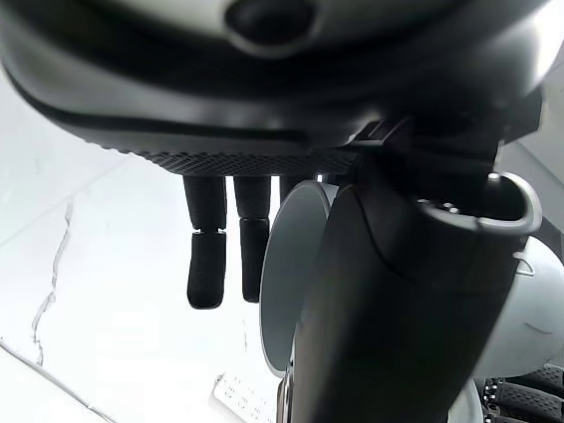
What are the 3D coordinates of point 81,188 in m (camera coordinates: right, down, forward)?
(-0.485, -0.055, 0.738)

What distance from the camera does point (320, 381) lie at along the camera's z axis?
6.8 centimetres

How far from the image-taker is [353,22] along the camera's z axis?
4.6 centimetres

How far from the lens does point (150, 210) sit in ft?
2.58

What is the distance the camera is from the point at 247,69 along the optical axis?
5.1 cm

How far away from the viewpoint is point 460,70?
52mm

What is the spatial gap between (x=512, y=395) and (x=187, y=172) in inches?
7.58

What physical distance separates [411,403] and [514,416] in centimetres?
13.8

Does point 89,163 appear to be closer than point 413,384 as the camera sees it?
No

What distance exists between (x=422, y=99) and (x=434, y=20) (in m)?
0.01

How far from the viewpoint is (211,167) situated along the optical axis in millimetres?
87

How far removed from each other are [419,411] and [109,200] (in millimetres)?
829

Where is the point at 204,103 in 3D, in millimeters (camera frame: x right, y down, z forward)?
(-14, -20, 55)

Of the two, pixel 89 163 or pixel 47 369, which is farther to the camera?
pixel 89 163

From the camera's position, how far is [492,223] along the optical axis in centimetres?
5.1

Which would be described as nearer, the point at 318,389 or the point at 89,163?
the point at 318,389

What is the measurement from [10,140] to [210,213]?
84.4 cm

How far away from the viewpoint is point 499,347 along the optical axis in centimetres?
10.9

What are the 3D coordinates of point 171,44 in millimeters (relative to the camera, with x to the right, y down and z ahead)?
(-18, -27, 49)

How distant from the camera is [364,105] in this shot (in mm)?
56

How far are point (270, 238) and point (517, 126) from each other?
0.11m

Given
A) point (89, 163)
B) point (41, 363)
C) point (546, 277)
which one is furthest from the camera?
point (89, 163)

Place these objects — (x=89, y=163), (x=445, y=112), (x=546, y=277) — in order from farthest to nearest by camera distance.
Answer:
(x=89, y=163) → (x=546, y=277) → (x=445, y=112)
